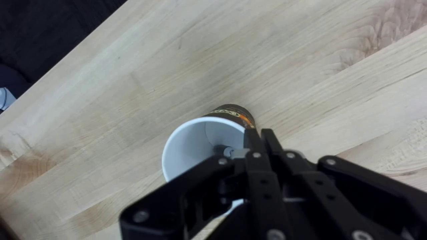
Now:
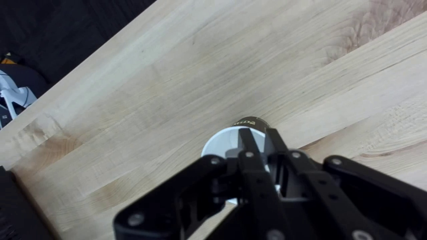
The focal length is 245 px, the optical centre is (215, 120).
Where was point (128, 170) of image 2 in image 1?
[111, 192]
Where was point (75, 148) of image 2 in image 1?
[48, 169]
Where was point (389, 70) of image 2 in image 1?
[415, 77]
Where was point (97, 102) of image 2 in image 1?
[70, 117]
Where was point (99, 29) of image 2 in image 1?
[80, 23]
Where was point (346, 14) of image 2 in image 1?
[364, 10]
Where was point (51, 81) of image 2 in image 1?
[32, 80]
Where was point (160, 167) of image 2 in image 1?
[147, 189]
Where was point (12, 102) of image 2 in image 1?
out of view
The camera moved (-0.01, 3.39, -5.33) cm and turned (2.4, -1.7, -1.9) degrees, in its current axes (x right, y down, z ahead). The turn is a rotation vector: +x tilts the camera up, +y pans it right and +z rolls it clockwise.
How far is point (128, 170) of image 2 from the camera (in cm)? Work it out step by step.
In image 1: (111, 192)
Lens distortion: small
Corrected for the turn = (111, 192) rotated by (-2.4, 1.7, 1.9) degrees = (116, 199)
Disparity in y = 199 - 170 = 29 px
Pixels from centre = 199 - 120 = 79 px
Depth = (focal length * move down - pixels from centre * move ahead) / disparity = (245 * 3.39 - 79 * (-5.33)) / 29 = (830.55 - (-421.07)) / 29 = 1251.62 / 29 = 43.2 cm
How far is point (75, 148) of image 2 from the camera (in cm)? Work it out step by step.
In image 1: (48, 169)
Lens distortion: small
Corrected for the turn = (48, 169) rotated by (-2.4, 1.7, 1.9) degrees = (55, 173)
Disparity in y = 173 - 148 = 25 px
Pixels from centre = 173 - 120 = 53 px
Depth = (focal length * move down - pixels from centre * move ahead) / disparity = (245 * 3.39 - 53 * (-5.33)) / 25 = (830.55 - (-282.49)) / 25 = 1113.04 / 25 = 44.5 cm
